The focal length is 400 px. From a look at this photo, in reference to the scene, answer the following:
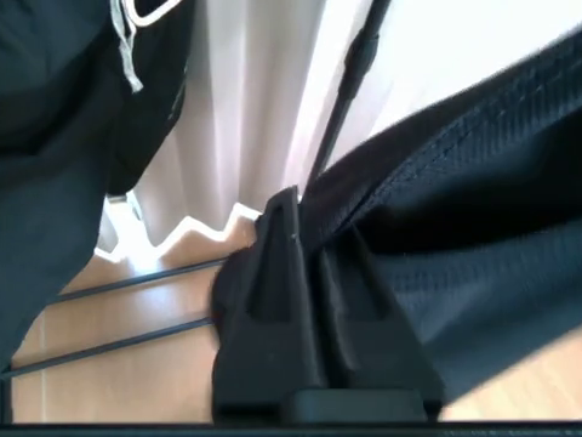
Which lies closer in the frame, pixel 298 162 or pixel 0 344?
pixel 0 344

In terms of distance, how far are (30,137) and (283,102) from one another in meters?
0.548

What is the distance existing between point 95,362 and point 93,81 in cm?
84.4

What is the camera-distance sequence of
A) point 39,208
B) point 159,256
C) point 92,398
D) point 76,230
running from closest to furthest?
point 39,208, point 76,230, point 92,398, point 159,256

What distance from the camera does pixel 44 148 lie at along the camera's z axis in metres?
0.360

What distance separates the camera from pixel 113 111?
1.460 ft

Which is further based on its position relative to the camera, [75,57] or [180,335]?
[180,335]

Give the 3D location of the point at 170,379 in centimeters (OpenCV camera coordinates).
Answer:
(-31.2, 41.4, 101.3)

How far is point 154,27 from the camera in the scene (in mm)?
457

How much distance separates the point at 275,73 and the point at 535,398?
113.2cm

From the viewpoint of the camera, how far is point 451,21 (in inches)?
30.84

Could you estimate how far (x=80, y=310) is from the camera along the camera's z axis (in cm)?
105.0

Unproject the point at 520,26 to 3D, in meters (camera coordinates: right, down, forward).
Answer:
(0.474, -0.397, 0.835)

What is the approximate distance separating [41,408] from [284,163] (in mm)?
836

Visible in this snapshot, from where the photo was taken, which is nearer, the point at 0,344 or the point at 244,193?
the point at 0,344

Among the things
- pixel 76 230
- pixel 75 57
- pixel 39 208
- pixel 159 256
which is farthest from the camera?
pixel 159 256

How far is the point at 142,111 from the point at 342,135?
0.608 m

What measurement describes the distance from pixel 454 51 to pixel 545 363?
37.38 inches

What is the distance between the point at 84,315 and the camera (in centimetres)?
104.6

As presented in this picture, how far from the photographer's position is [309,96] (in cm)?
81.0

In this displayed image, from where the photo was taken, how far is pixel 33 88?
11.70 inches

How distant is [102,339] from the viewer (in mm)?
1024

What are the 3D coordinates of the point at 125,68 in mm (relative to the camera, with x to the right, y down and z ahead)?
(-180, -163, 423)
